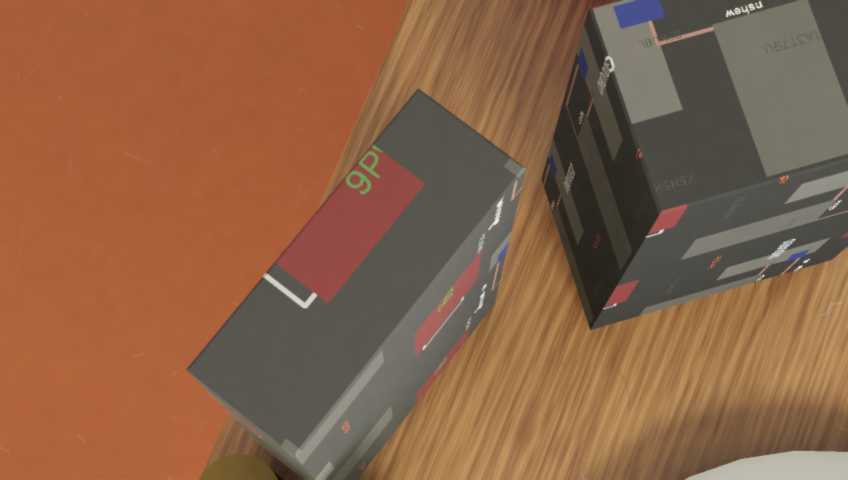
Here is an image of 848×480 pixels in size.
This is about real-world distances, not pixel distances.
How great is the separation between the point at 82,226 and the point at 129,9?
0.234 meters

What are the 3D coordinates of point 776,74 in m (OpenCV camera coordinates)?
(0.098, -0.046, 0.423)

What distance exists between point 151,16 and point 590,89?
3.879 feet

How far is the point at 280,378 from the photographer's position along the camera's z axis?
15.41 inches

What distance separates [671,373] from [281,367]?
0.760 feet

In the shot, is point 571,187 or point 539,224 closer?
point 571,187

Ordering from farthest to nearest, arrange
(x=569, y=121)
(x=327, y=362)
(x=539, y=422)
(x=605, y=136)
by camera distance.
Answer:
1. (x=539, y=422)
2. (x=569, y=121)
3. (x=605, y=136)
4. (x=327, y=362)

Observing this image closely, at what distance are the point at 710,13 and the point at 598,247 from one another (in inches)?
4.50

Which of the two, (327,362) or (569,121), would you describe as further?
(569,121)

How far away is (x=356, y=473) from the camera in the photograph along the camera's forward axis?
1.816 ft

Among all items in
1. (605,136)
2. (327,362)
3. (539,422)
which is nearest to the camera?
(327,362)

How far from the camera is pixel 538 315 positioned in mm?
588

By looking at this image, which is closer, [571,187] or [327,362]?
[327,362]

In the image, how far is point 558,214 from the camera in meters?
0.582

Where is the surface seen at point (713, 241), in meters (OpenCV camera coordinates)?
(0.090, 0.000, 0.477)

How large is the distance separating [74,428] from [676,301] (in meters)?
1.011

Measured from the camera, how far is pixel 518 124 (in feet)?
1.987

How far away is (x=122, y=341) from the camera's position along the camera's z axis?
149.8 centimetres

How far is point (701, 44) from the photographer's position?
425 millimetres

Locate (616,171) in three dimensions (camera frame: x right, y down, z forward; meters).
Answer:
(0.057, -0.020, 0.454)

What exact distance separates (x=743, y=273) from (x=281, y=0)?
108.7 cm

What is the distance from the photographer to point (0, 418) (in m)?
1.480

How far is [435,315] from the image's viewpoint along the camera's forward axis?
0.445 m
